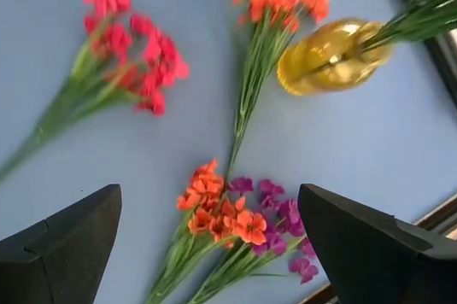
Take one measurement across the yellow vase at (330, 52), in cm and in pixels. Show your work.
Real size ≈ 6.4 cm
Edge pixels: (319, 28), (348, 89)
Size in the image = √((348 - 319)² + (89 - 28)²) = 68 px
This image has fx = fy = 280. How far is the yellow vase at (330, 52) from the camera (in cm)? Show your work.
Distance = focal length · real size / size in the image = 280 · 6.4 / 68 = 26.4 cm
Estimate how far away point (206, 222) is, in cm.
32.1
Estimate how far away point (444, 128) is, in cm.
35.8
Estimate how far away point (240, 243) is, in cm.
33.5
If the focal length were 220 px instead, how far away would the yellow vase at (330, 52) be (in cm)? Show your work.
Distance = focal length · real size / size in the image = 220 · 6.4 / 68 = 20.7 cm
